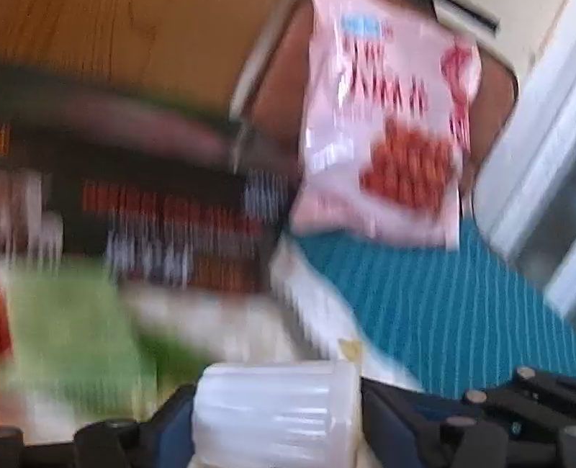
Am I right that the spot at (129, 232) is closer to the camera than the spot at (294, 40), or not? Return a boolean.
true
Am I right that the spot at (205, 190) is closer to the camera than the spot at (523, 266), or not? Return a boolean.
true
Am I right that the spot at (116, 29) is closer to the camera than the spot at (95, 173), or not? Return a boolean.
false
Quick one: depth of the spot at (87, 375), in mm?
195 mm
Based on this photo, what's the distance between the spot at (87, 375) and the spot at (523, 266), in mm?
669 mm
I want to know how far the spot at (294, 40) is from the spot at (116, 29). Answer in mm.
163 mm
How distant is the spot at (95, 173) from the spot at (205, 190), in mm?
58 mm
